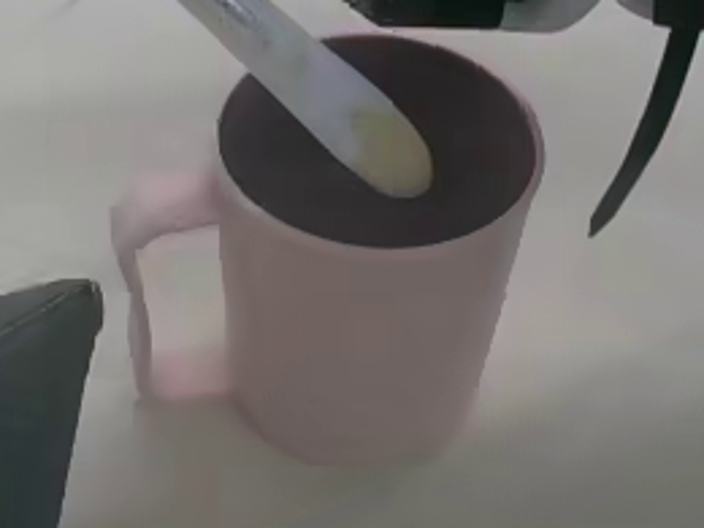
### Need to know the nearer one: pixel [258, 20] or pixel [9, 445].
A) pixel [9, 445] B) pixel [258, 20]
A

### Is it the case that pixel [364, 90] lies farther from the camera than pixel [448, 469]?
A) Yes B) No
B

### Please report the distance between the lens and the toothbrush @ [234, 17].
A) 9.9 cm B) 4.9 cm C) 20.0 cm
C

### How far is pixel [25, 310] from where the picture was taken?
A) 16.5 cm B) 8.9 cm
B

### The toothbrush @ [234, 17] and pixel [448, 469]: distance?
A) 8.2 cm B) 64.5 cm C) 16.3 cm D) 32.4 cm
C

